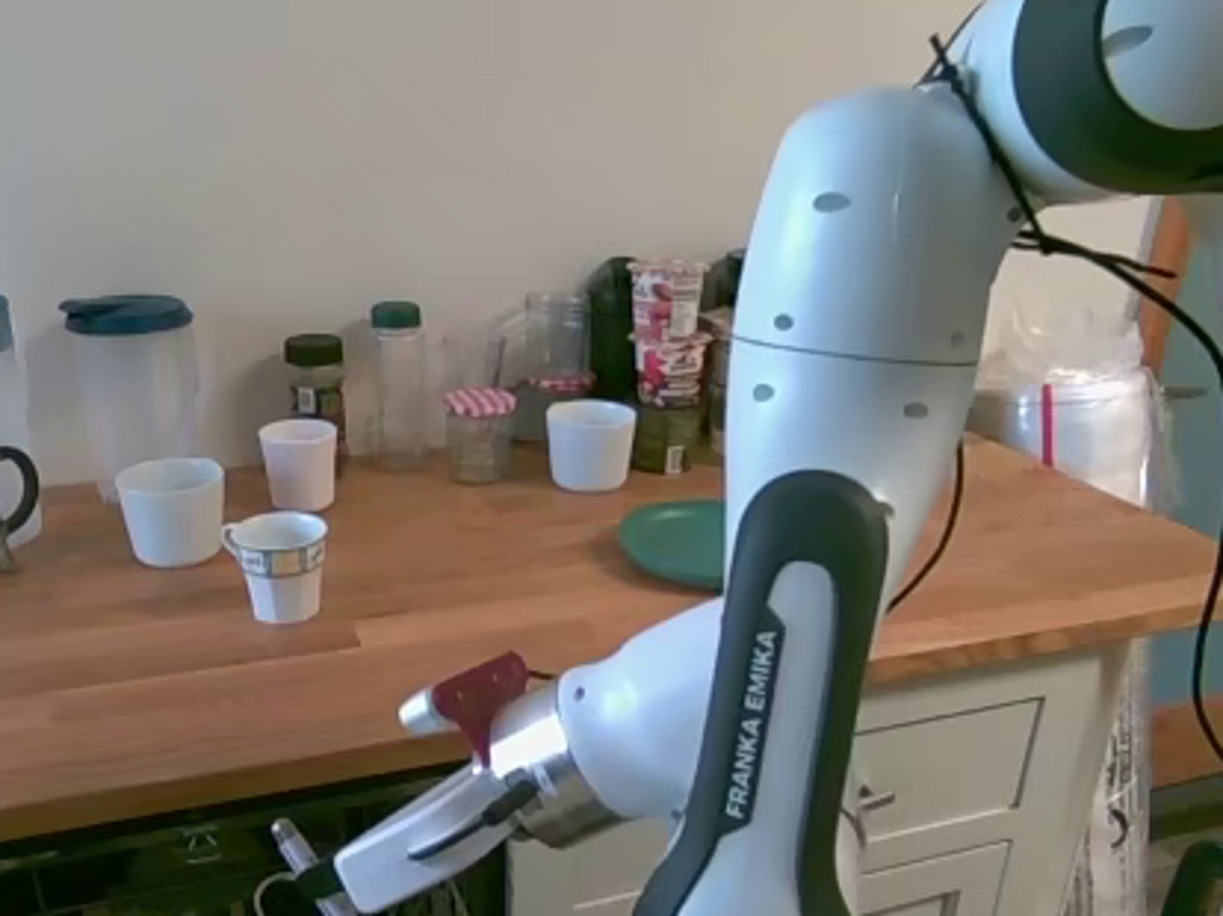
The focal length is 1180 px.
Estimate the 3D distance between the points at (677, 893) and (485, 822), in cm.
10.3
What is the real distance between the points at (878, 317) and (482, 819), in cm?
29.0
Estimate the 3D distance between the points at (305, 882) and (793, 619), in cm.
36.9
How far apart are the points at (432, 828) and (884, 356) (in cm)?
30.2
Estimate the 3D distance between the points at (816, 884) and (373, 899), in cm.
21.9
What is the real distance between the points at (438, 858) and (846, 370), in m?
0.296
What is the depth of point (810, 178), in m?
0.487
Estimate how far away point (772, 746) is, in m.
0.495
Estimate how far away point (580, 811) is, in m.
0.608
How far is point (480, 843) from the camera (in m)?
0.587
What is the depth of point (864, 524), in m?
0.483
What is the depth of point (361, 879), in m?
0.593
